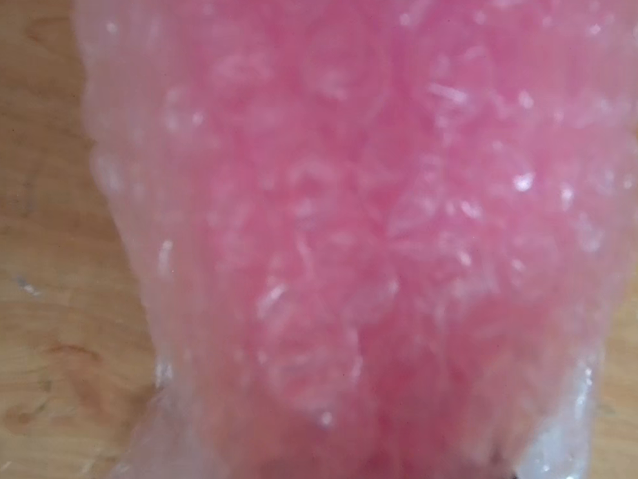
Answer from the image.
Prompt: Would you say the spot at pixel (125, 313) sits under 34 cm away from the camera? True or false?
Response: True.

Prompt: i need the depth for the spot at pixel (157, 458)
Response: Around 13.2 cm.

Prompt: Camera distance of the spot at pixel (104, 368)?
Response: Around 13.7 cm.

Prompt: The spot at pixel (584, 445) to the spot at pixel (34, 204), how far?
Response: Around 17.3 cm.

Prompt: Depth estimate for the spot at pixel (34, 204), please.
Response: Around 14.1 cm.

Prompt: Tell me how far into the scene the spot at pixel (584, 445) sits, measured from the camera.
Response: Around 11.8 cm.

